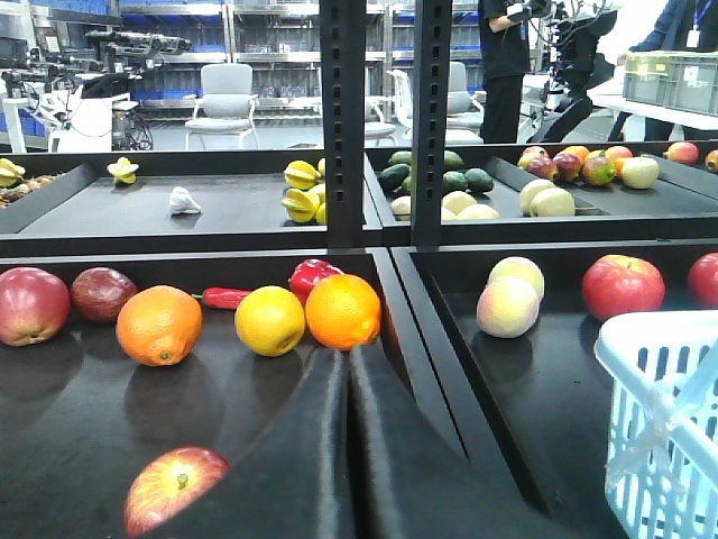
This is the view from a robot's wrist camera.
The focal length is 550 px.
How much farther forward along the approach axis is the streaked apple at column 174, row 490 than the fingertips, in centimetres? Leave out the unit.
19.4
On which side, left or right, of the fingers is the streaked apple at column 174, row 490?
left
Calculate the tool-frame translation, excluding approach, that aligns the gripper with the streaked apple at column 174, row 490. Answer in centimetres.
11.5 left and 22.4 down
